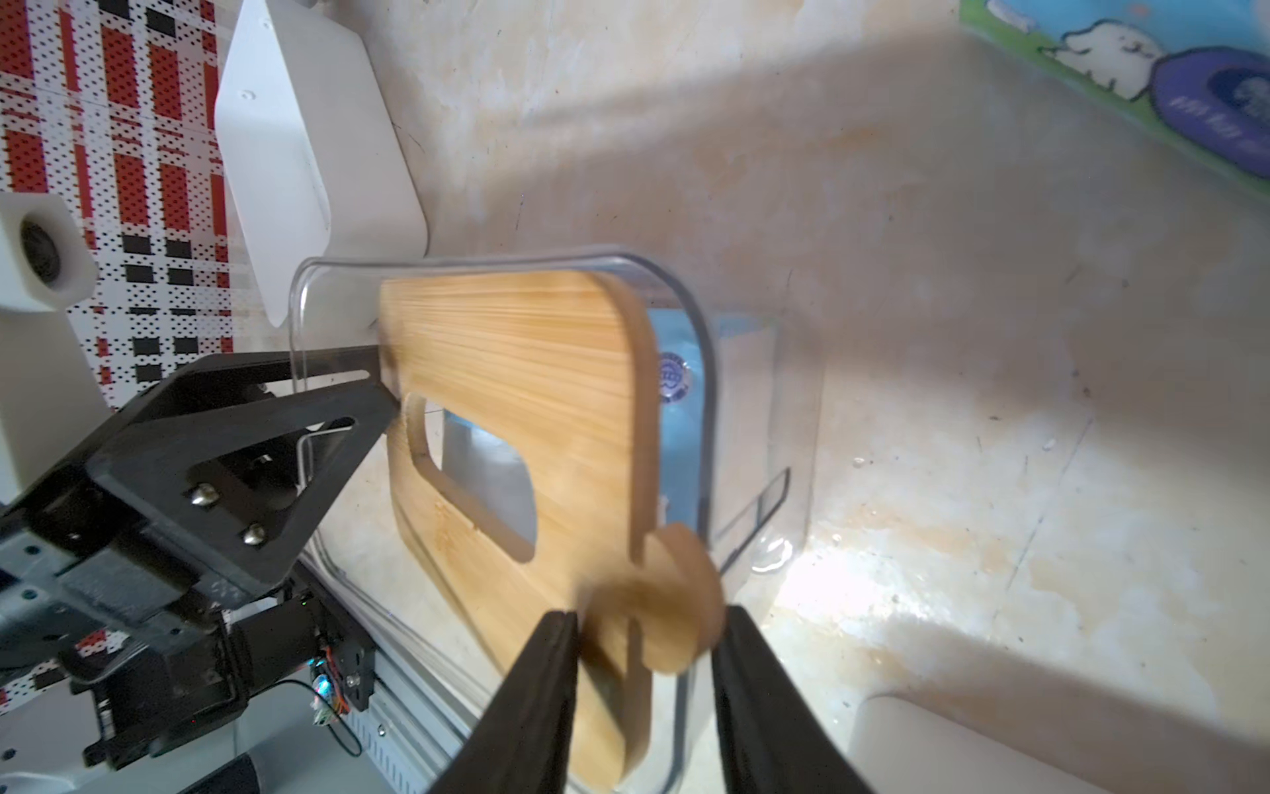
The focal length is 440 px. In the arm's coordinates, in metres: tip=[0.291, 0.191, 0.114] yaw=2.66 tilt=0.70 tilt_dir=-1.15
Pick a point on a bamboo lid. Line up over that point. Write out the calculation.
Bamboo lid: pixel (522, 356)
Spot straight below the gripper: (642, 643)
Error right in the image ≈ -0.031 m
Error up in the image ≈ 0.057 m
Image right, in the arm's axes = (cos(yaw), sin(yaw)) = (cos(2.66), sin(2.66)) = (-0.886, 0.463)
Image up, in the arm's axes = (-sin(yaw), cos(yaw)) = (-0.463, -0.886)
Move = error right × image right + error up × image up = -0.031 × (-0.886, 0.463) + 0.057 × (-0.463, -0.886) = (0.001, -0.065) m
Goal = tip + move = (0.291, 0.191) + (0.001, -0.065) = (0.292, 0.126) m
Length of the move = √(0.001² + (-0.065)²) = 0.065 m
Already lined up (within 0.02 m)? 0.065 ≥ 0.02, so no
